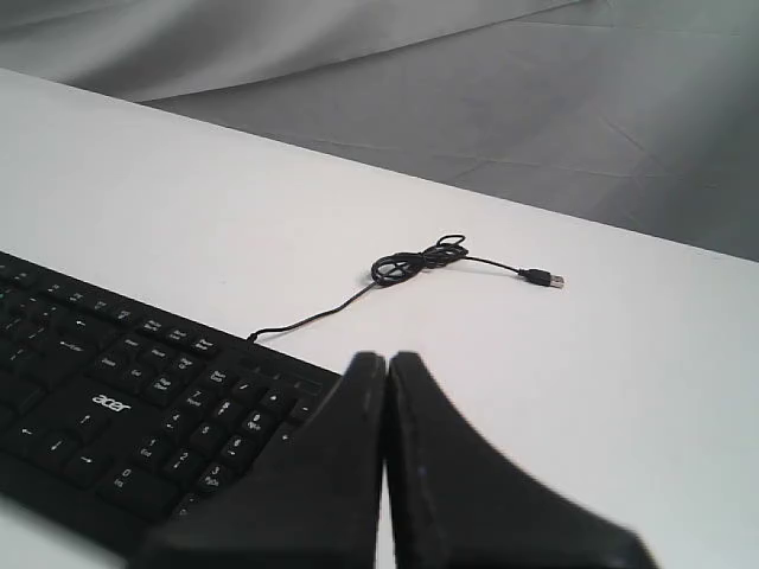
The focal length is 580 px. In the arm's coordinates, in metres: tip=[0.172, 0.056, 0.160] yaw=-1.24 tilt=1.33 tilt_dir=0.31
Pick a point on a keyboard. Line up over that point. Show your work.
Keyboard: at (138, 409)
Spot straight below the gripper: below the picture
Offset right in the picture ≈ -0.112 m
Offset up in the picture ≈ 0.137 m
Picture right, in the arm's axes = (cos(yaw), sin(yaw)) = (cos(-1.24), sin(-1.24)) = (0.325, -0.946)
Picture up, in the arm's axes = (-sin(yaw), cos(yaw)) = (0.946, 0.325)
Move = offset right * picture right + offset up * picture up = -0.112 * (0.325, -0.946) + 0.137 * (0.946, 0.325) = (0.093, 0.150) m
New position = tip + move = (0.172, 0.056) + (0.093, 0.150) = (0.265, 0.206) m
Length of the move = sqrt(0.093^2 + 0.150^2) = 0.176 m
Lined up to begin with (within 0.02 m)? 0.176 >= 0.02, so no
